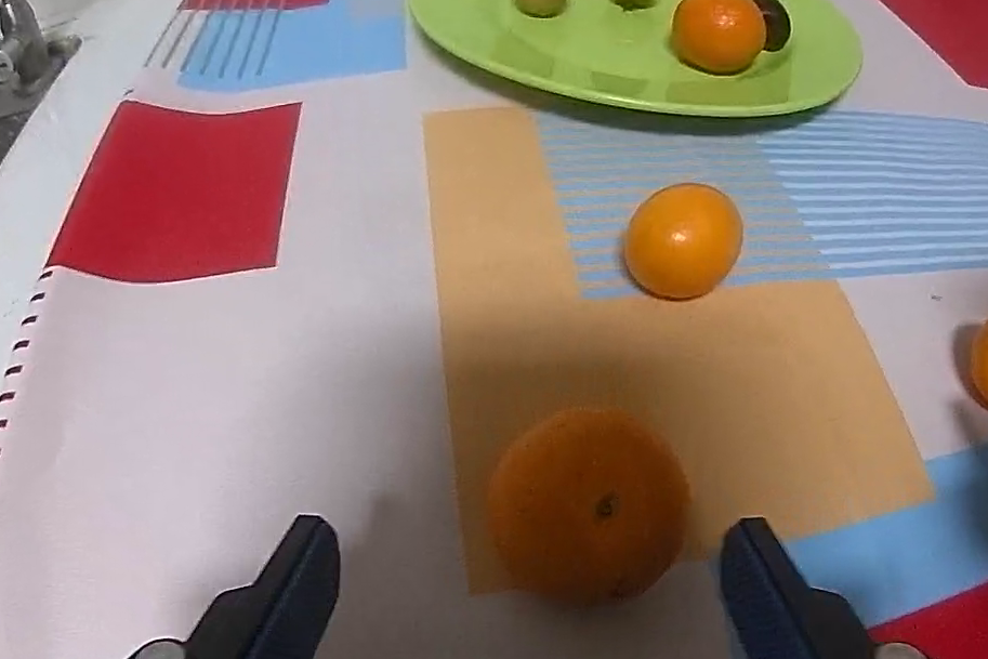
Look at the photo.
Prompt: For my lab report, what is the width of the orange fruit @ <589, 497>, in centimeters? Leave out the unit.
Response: 3.9

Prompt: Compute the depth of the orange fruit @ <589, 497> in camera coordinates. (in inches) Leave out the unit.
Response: 4.7

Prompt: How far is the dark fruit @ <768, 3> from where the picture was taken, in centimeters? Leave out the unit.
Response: 26.5

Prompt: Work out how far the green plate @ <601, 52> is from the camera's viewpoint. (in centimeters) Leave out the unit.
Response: 26.8

